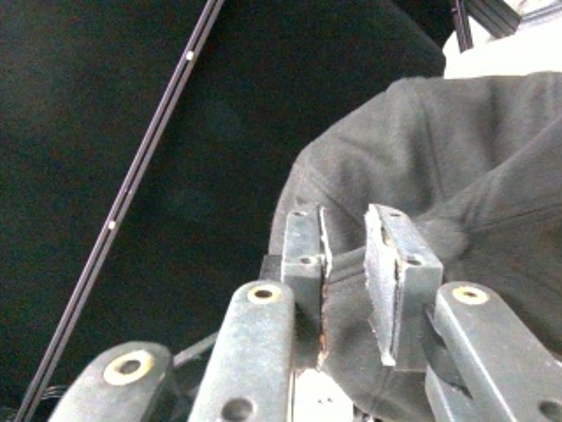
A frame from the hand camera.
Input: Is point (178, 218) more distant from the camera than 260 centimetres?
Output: No.
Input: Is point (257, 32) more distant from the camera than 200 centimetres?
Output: No.
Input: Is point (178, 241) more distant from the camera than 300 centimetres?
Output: No.
